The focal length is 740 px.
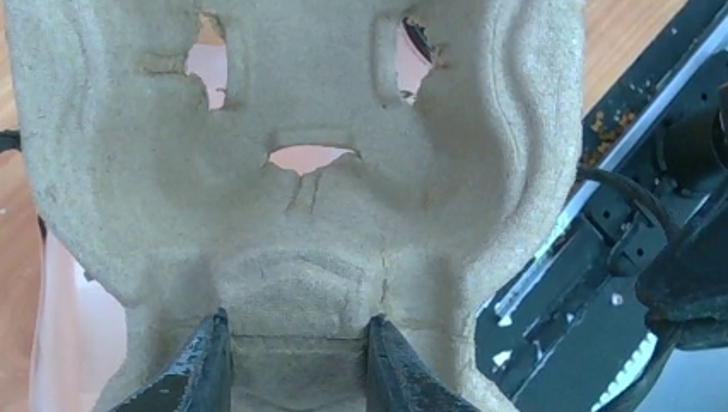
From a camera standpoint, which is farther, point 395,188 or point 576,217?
point 576,217

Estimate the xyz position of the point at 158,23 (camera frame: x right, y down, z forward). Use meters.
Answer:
(-0.041, -0.036, 0.147)

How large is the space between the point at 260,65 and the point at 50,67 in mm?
45

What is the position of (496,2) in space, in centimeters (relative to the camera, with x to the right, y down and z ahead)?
(2.3, -3.5, 13.2)

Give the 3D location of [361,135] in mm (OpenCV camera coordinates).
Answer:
(-1, -15, 163)

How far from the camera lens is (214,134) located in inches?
6.31

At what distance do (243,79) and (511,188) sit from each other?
0.063 meters

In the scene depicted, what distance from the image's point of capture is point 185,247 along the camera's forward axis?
14.8cm

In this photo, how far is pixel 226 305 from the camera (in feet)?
0.471

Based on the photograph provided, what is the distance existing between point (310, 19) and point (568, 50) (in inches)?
2.22

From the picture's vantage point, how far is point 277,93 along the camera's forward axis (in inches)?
6.38

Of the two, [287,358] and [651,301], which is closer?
[287,358]

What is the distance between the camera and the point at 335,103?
0.534ft

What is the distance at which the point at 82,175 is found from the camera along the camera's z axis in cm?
13.9

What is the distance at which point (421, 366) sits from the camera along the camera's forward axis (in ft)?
0.367

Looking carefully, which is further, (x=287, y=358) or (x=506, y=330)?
(x=506, y=330)

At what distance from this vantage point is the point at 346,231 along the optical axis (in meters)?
0.148

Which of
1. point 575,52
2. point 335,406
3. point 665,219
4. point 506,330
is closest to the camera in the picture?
point 575,52

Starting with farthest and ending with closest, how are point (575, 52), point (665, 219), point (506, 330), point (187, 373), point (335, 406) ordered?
point (665, 219) → point (506, 330) → point (335, 406) → point (575, 52) → point (187, 373)

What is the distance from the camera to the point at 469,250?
0.141 metres

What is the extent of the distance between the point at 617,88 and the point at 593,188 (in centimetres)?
9.2
